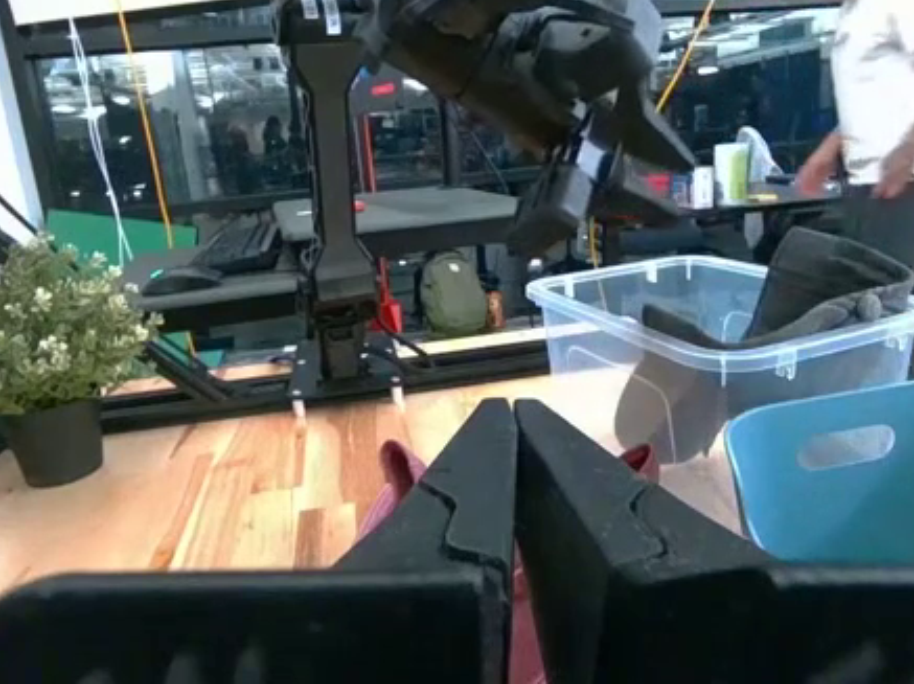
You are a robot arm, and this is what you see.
Say whether the dark hat at pixel (831, 281) is left of the gripper. Nope.
How far forward must the end effector still travel before its fingertips draw even with the dark hat at pixel (831, 281)? 13.7 inches.
